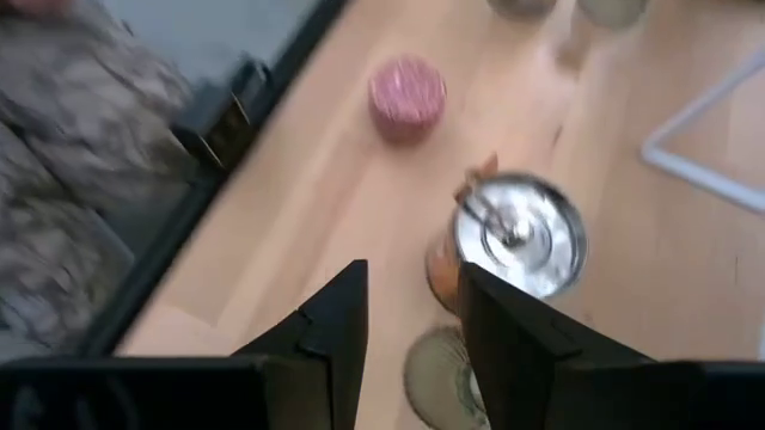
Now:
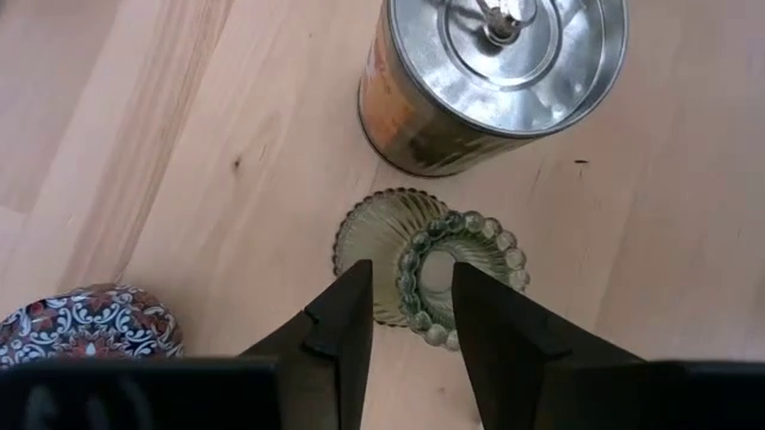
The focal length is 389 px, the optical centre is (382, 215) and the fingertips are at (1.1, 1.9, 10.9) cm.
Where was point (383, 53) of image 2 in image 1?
[448, 247]
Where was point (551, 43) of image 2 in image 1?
[546, 247]
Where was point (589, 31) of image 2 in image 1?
[569, 241]
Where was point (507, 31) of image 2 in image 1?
[519, 240]
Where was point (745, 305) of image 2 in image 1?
out of view
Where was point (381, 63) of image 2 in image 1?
[447, 252]
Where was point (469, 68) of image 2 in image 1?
[498, 260]
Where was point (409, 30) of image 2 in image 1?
[464, 238]
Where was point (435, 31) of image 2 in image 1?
[479, 238]
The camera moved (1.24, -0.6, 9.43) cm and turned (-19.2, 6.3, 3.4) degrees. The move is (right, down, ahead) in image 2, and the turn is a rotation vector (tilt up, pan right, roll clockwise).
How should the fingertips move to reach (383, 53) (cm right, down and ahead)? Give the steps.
Match in image 1: (448, 247)
Lens distortion: small
Corrected for the turn = (448, 247) rotated by (19.2, -6.3, -3.4) degrees = (403, 112)
Parallax in y = 112 - 53 = 59 px
Pixels from centre = 112 - 215 = -103 px
Depth = (focal length * move down - pixels from centre * move ahead) / parallax = (389 * (-0.6) - (-103) * 9.43) / 59 = (-233.4 - (-971.29)) / 59 = 737.89 / 59 = 12.5 cm
Right of the camera = (x - centre x) * depth / focal length = (383 - 382) * 12.5 / 389 = 0.0 cm
Down from the camera = (y - centre y) * depth / focal length = (53 - 215) * 12.5 / 389 = -5.2 cm
From the fingertips = (right, down, depth) - fingertips = (0.0, -5.2, 12.5) - (1.1, 1.9, 10.9) = (-1.1, -7.1, 1.6) cm
If I closed now, would that point be between the fingertips? no
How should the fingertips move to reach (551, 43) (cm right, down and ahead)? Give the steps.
Match in image 1: (546, 247)
Lens distortion: small
Corrected for the turn = (546, 247) rotated by (19.2, -6.3, -3.4) degrees = (499, 107)
Parallax in y = 107 - 43 = 64 px
Pixels from centre = 107 - 215 = -108 px
Depth = (focal length * move down - pixels from centre * move ahead) / parallax = (389 * (-0.6) - (-108) * 9.43) / 64 = (-233.4 - (-1018.44)) / 64 = 785.04 / 64 = 12.3 cm
Right of the camera = (x - centre x) * depth / focal length = (551 - 382) * 12.3 / 389 = 5.3 cm
Down from the camera = (y - centre y) * depth / focal length = (43 - 215) * 12.3 / 389 = -5.4 cm
From the fingertips = (right, down, depth) - fingertips = (5.3, -5.4, 12.3) - (1.1, 1.9, 10.9) = (4.2, -7.3, 1.4) cm
If I closed now, would that point be between the fingertips? no
